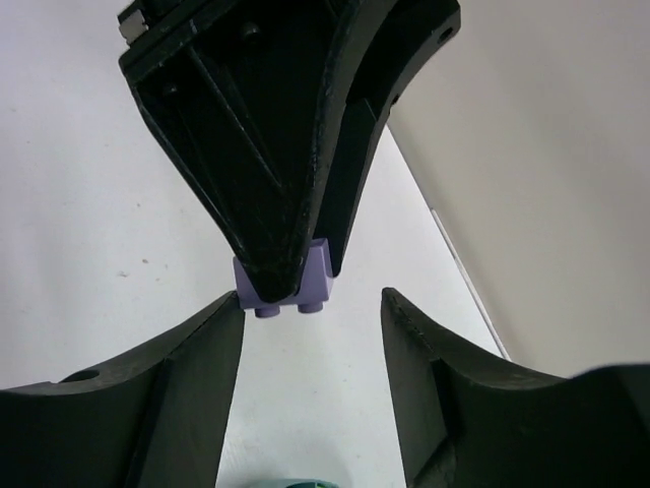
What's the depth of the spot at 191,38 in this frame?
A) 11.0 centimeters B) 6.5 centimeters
A)
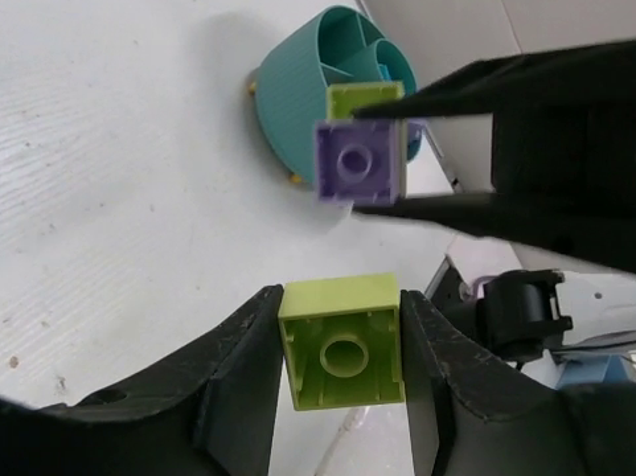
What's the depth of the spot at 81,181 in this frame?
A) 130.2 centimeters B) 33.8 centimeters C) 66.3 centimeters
B)
